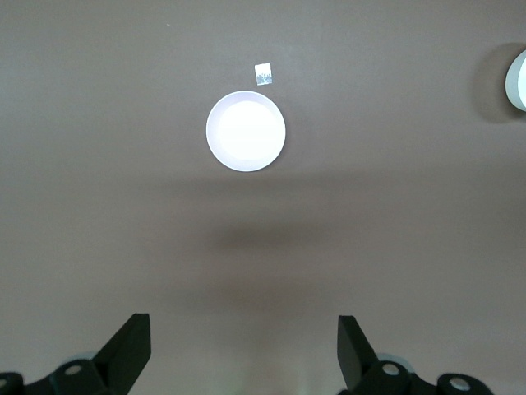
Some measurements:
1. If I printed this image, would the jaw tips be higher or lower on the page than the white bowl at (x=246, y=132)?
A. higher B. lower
B.
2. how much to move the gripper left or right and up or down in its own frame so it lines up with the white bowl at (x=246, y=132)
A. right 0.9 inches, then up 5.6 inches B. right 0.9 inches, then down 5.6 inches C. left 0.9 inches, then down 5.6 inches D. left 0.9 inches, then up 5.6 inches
D.
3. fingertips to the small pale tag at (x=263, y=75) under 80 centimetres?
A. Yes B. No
A.
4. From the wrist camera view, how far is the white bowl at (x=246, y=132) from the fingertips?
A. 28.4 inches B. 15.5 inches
B.
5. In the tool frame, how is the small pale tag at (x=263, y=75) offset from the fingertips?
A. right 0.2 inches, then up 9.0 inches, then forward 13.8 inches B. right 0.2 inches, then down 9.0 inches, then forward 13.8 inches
A.
